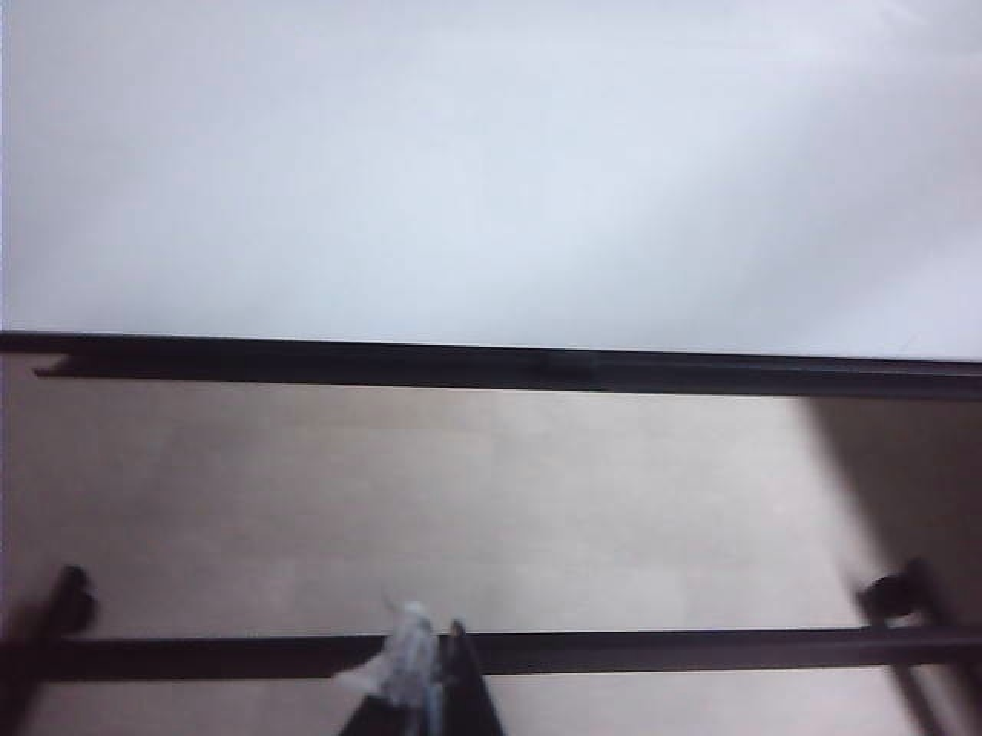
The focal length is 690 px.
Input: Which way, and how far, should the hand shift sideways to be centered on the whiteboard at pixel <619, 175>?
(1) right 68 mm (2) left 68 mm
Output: 1
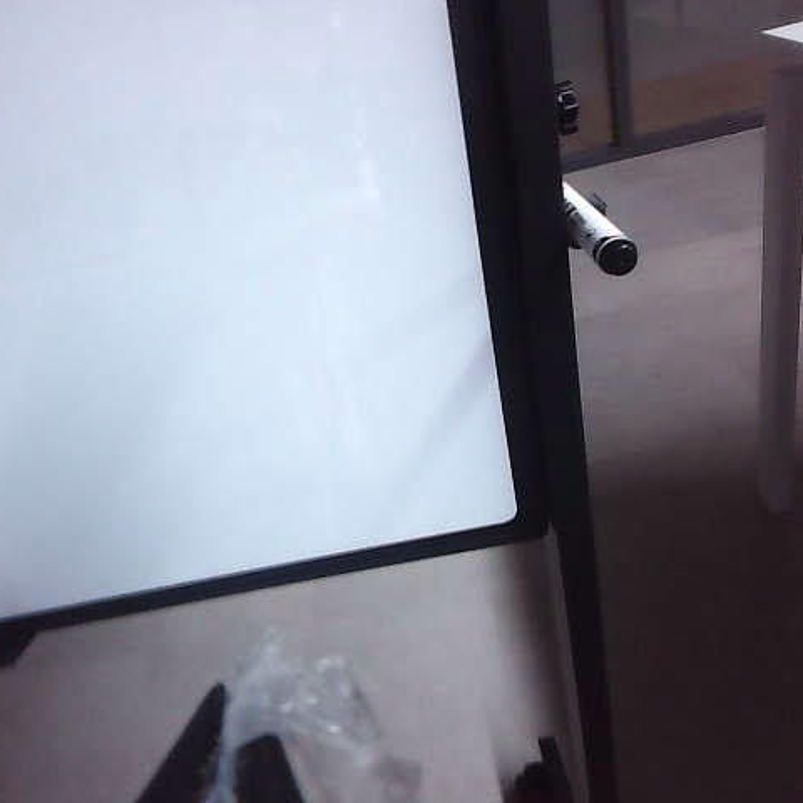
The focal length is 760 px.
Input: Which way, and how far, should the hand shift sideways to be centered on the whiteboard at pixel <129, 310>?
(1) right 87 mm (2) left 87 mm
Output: 2
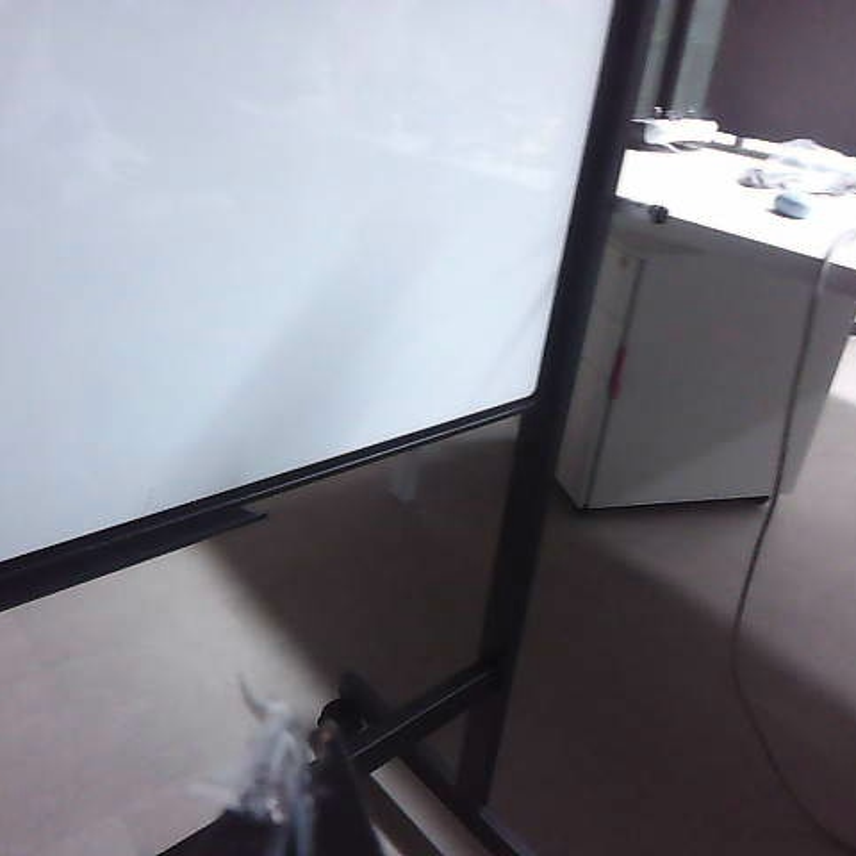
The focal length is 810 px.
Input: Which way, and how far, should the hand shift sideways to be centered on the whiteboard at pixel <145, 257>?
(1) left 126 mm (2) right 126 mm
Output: 1
